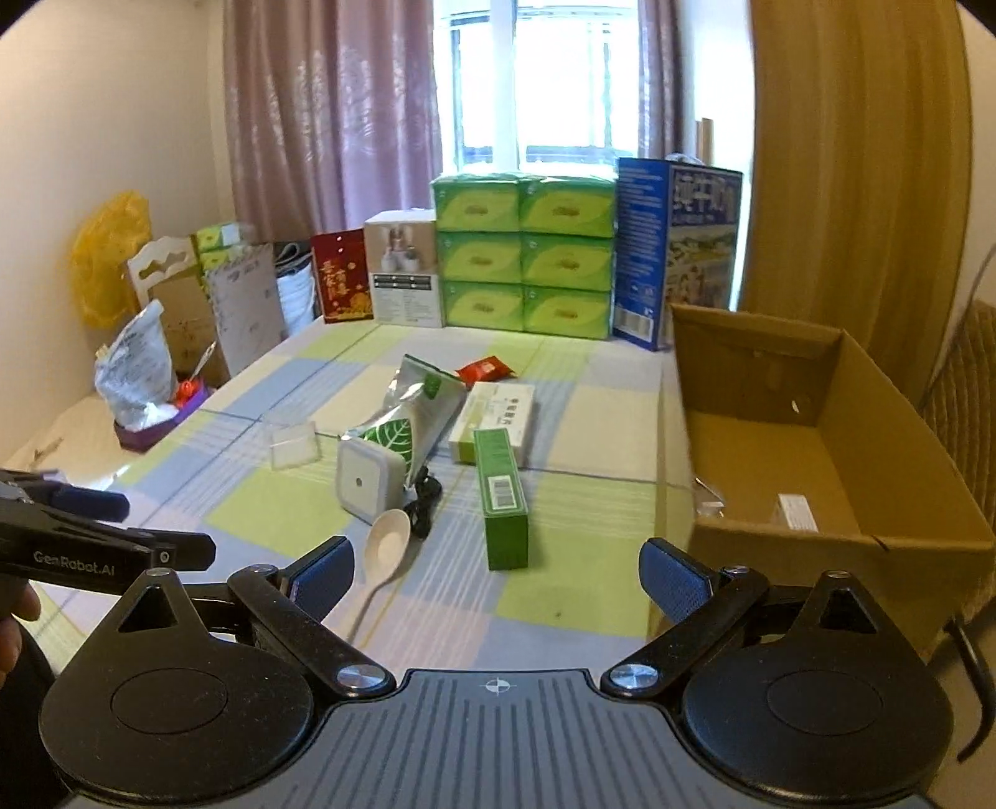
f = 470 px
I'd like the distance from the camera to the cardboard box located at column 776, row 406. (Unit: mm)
473 mm
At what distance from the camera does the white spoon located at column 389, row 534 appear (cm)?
35.9 cm
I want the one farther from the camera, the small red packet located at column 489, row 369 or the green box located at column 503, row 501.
the small red packet
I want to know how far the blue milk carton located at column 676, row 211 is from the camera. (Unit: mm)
551 mm
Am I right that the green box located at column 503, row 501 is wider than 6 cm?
no
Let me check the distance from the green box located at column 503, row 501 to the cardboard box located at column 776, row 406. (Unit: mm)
361 mm
